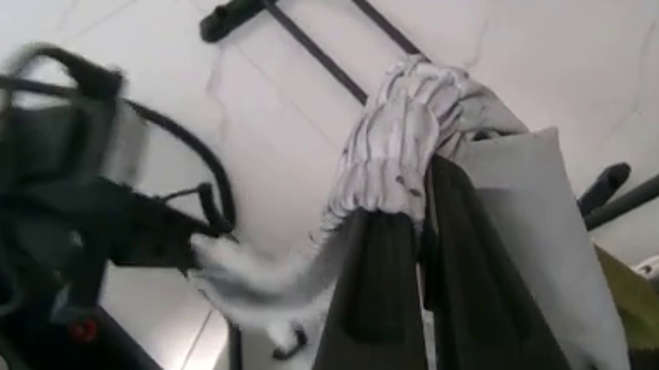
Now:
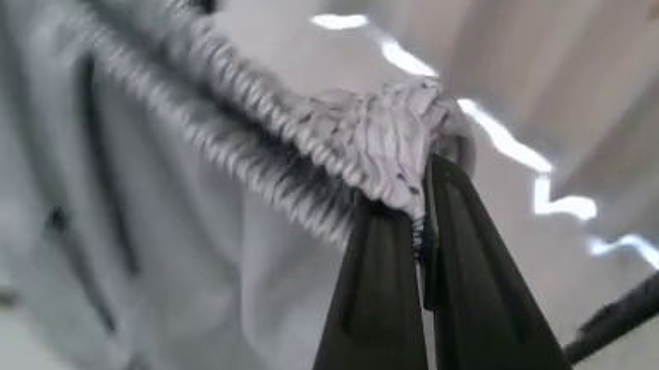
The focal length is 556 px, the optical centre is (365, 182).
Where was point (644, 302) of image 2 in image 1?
out of view
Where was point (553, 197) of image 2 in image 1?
out of view
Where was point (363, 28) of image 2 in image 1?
out of view
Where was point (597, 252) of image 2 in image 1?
out of view
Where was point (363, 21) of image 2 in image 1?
out of view
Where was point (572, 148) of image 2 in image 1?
out of view
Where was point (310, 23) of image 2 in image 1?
out of view
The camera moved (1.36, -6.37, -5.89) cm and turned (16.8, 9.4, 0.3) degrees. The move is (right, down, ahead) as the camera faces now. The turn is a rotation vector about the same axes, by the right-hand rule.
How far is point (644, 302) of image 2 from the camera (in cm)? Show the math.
Same point in image 1: out of view, so can't triangulate
Estimated depth ≈ 59.5 cm
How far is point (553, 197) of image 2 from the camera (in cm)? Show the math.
Same point in image 1: out of view, so can't triangulate
Estimated depth ≈ 137.6 cm
